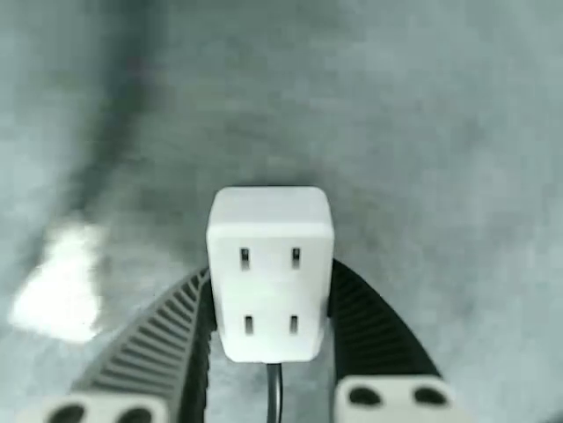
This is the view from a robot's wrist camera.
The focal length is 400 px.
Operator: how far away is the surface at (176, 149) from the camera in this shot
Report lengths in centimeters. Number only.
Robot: 10.0
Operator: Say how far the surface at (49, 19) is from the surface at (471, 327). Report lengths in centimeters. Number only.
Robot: 16.4
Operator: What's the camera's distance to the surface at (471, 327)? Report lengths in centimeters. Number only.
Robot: 15.4
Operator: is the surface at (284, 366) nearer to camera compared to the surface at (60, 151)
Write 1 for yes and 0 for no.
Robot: 0
